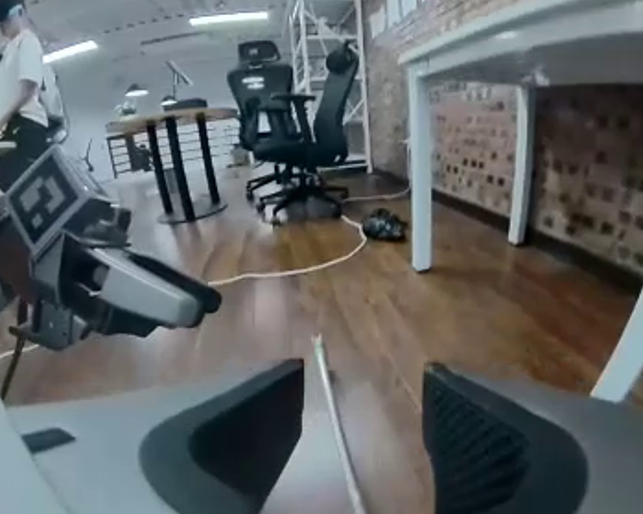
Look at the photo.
the point at column 362, row 26 camera depth: 2.0 m
the point at column 373, row 111 distance from viewpoint: 2.3 m
the point at column 341, row 111 / the point at column 264, row 83 distance: 0.7 m
the point at column 323, row 314 distance from lens: 0.8 m
Euclidean distance the point at column 323, row 314 to the point at column 253, row 221: 1.0 m
closer to camera (the point at column 264, row 83 vs the point at column 341, row 111): the point at column 341, row 111
